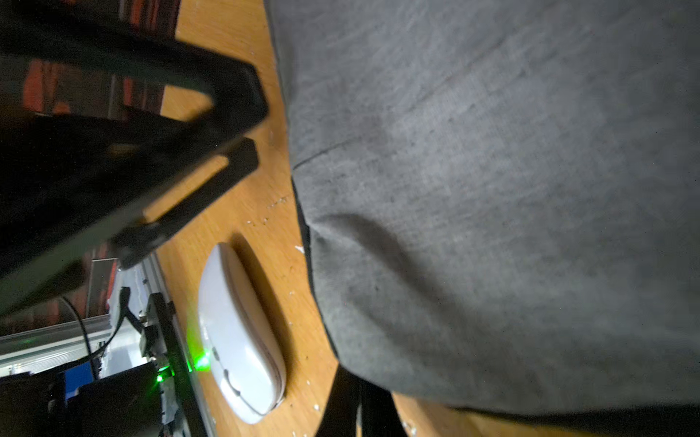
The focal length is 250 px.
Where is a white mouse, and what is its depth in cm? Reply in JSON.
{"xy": [249, 370], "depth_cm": 13.3}
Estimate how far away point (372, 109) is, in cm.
8.3
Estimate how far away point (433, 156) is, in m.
0.073
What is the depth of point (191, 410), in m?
0.219
